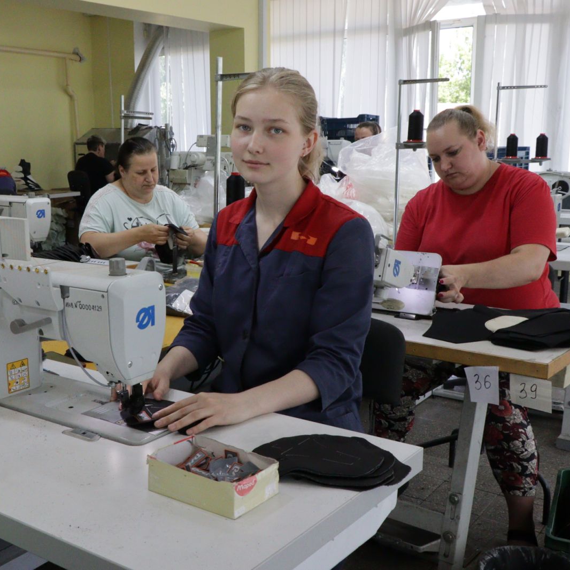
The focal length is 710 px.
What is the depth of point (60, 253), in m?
2.372
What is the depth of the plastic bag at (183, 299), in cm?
231.4
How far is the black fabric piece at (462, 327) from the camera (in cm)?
197.1
